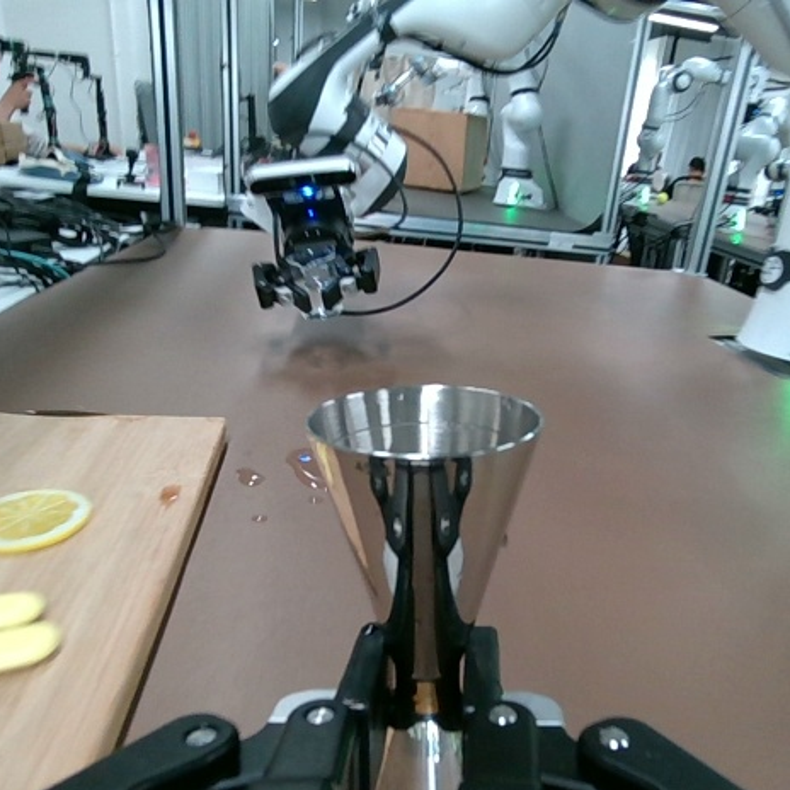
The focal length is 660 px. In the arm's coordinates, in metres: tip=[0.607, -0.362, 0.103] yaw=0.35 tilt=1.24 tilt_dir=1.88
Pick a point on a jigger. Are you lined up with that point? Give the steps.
Jigger: at (424, 494)
Going straight down, the gripper lands: below the image
Error right in the image ≈ -0.004 m
Error up in the image ≈ -0.019 m (measured in the arm's xy plane; from this camera angle, the point appears above the landing spot)
Image right, in the arm's axes = (cos(yaw), sin(yaw)) = (cos(0.35), sin(0.35)) = (0.939, 0.343)
Image up, in the arm's axes = (-sin(yaw), cos(yaw)) = (-0.343, 0.939)
Move = error right × image right + error up × image up = -0.004 × (0.939, 0.343) + (-0.019) × (-0.343, 0.939) = (0.003, -0.019) m
Target = tip + move = (0.607, -0.362) + (0.003, -0.019) = (0.610, -0.381) m
Distance to move = √(0.003² + (-0.019)²) = 0.019 m
Lined up (within 0.02 m)? 0.019 < 0.02, so yes
